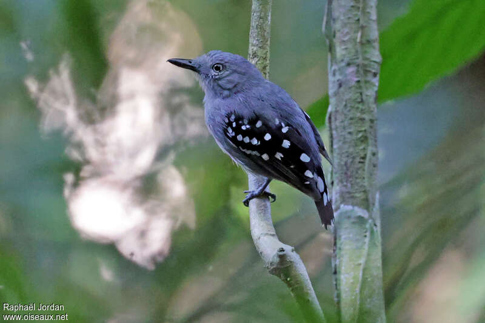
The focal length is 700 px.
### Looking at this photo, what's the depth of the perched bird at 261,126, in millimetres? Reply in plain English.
The perched bird at 261,126 lies at roughly 323 mm from the camera.

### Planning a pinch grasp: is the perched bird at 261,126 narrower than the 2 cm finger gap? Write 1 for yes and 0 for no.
0

